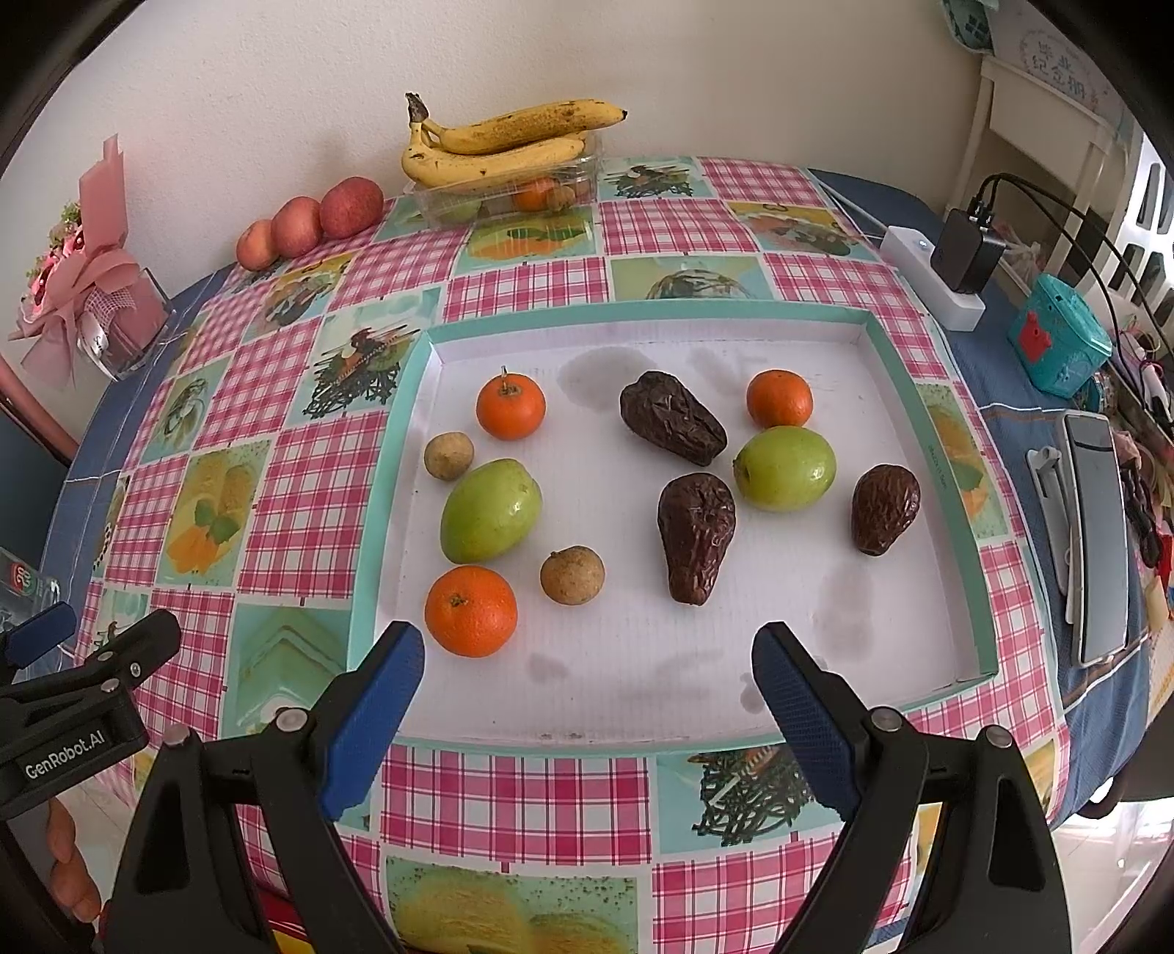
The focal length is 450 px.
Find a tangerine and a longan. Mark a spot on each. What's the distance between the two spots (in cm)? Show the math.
Tangerine: pixel (469, 609), depth ≈ 17.0 cm
Longan: pixel (573, 575), depth ≈ 18.1 cm
Gap in the image plane ≈ 4.2 cm
Depth gap = 18.1 - 17.0 = 1.1 cm
Distance = sqrt(gap in the image plane^2 + depth gap^2) = sqrt(4.2^2 + 1.1^2) = 4.3 cm
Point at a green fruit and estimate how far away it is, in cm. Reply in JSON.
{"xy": [489, 509], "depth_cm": 18.8}
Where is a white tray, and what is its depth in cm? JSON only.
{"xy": [866, 344], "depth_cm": 24.1}
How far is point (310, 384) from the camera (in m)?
0.29
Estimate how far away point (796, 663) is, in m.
0.09
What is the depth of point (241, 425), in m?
0.29
